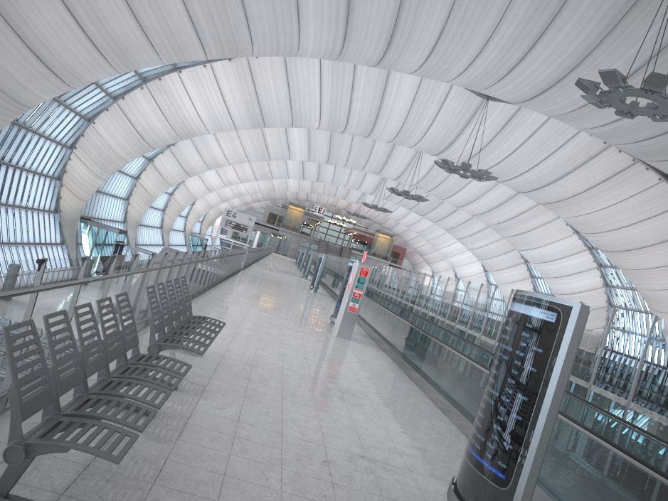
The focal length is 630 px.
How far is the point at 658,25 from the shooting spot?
23072 mm

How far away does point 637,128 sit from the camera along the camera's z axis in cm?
2910

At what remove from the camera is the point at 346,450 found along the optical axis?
19.4ft

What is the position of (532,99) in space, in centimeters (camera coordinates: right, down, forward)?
(955, -725, 3047)

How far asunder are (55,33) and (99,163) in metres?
20.2

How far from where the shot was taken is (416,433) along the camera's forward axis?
7.47 m

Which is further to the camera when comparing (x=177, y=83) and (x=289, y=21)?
(x=177, y=83)

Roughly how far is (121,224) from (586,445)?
6051 cm

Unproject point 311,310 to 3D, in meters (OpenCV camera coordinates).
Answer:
(-0.70, 1.89, 19.93)

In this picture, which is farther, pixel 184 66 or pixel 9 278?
pixel 184 66

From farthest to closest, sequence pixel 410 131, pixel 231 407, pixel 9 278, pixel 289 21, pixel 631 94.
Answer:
pixel 410 131 > pixel 289 21 > pixel 631 94 > pixel 231 407 > pixel 9 278

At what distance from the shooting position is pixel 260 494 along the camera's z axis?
4.25 m

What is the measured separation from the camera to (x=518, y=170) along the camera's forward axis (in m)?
45.5

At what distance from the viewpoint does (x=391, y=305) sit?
22693mm

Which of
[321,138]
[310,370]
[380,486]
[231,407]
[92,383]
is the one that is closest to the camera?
[380,486]

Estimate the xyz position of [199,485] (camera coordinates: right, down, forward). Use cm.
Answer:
(-88, 154, 411)

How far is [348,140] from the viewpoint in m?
59.6

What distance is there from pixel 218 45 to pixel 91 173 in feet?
66.8

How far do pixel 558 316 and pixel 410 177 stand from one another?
60.5m

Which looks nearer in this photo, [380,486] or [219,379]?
[380,486]

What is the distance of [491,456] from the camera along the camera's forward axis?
4.46 m

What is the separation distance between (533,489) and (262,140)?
5808cm

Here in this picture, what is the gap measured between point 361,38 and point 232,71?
14.8m
